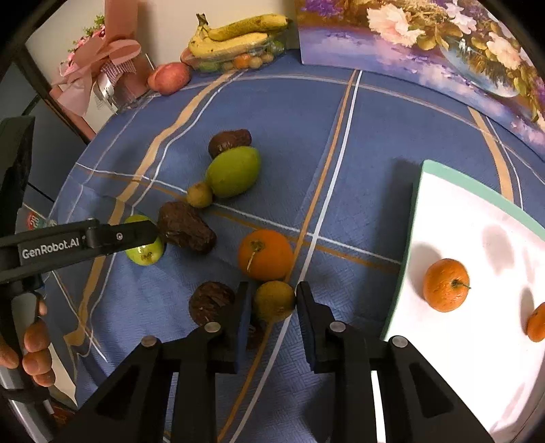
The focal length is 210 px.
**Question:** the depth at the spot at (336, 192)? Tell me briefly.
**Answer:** Seen from the camera, the spot at (336, 192) lies at a depth of 15.7 centimeters.

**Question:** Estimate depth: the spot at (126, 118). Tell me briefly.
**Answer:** In camera coordinates, the spot at (126, 118) has a depth of 34.4 centimeters.

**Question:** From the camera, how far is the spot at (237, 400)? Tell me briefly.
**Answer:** From the viewpoint of this photo, the spot at (237, 400) is 11.2 centimeters away.

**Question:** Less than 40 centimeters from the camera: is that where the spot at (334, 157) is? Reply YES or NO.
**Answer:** YES

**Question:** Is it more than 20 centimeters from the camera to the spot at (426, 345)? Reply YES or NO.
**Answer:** NO

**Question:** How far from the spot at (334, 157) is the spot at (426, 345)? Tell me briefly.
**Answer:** The 3D distance between the spot at (426, 345) and the spot at (334, 157) comes to 16.8 centimeters.

